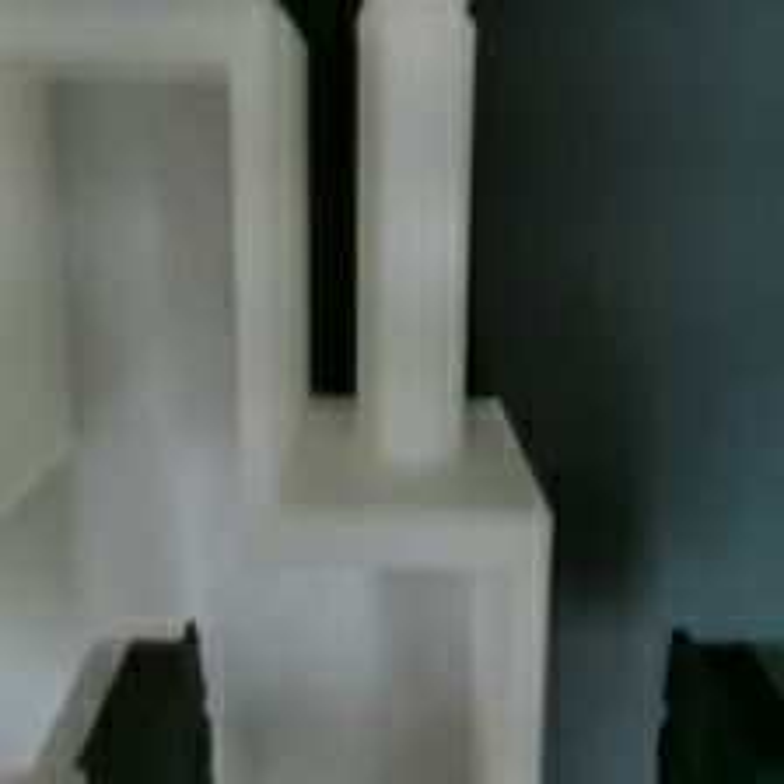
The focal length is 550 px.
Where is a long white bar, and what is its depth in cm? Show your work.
Position in the image: (414, 57)
Opposite edges: (362, 234), (467, 234)
Size in pixels = 467 - 362 = 105 px
True size ≈ 1.3 cm
Depth = focal length · true size / size in pixels = 550 · 1.3 / 105 = 6.8 cm
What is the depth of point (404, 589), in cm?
9.1
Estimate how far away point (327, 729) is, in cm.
9.4
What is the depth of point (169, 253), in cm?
8.3
